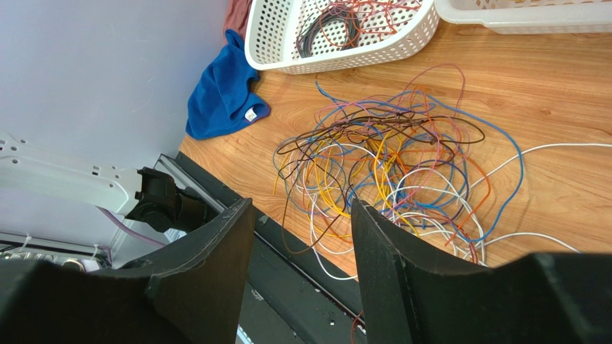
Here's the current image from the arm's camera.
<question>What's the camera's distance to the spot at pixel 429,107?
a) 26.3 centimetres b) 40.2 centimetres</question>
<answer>b</answer>
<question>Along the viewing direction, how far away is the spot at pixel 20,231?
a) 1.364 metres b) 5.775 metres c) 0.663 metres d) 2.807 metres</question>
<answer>c</answer>
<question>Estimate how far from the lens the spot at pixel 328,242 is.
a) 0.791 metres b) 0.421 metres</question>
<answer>b</answer>
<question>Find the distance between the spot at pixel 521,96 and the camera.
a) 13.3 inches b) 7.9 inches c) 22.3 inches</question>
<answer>a</answer>
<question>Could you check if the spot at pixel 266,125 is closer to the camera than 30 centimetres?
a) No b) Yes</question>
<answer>a</answer>
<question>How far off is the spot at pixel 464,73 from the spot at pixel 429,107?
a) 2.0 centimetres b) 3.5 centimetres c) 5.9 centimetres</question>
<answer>c</answer>
